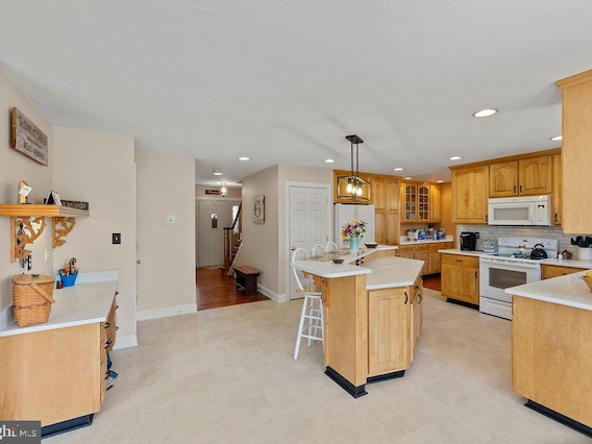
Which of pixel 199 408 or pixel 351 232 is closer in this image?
pixel 199 408

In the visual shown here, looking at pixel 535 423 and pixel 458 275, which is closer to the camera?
pixel 535 423

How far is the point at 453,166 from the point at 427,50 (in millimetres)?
3967

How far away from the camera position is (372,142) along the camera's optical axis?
3562 mm

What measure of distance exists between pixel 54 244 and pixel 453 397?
12.5 ft

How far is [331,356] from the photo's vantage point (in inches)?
105

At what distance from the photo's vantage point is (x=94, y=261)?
126 inches

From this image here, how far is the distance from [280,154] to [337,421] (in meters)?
3.27

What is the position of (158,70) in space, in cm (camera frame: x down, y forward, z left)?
(-94, 187, 85)

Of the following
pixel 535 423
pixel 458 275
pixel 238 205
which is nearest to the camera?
pixel 535 423

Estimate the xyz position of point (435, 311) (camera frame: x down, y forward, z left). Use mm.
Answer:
(1352, 4474, -2117)

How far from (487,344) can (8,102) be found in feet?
15.6

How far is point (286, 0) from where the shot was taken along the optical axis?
4.10ft

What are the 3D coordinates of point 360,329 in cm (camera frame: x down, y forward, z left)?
(86, 238, -52)

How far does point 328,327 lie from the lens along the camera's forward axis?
2.73m

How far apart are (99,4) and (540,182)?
5.12m

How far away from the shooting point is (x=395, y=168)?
5.37 metres

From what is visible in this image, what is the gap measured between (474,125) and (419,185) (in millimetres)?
4659

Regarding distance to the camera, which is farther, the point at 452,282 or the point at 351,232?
the point at 452,282

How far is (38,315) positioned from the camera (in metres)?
1.91

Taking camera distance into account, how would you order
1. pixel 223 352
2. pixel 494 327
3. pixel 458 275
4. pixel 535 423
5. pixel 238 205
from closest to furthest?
pixel 535 423, pixel 223 352, pixel 494 327, pixel 458 275, pixel 238 205

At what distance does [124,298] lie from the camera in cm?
336

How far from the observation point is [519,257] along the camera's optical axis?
414 centimetres
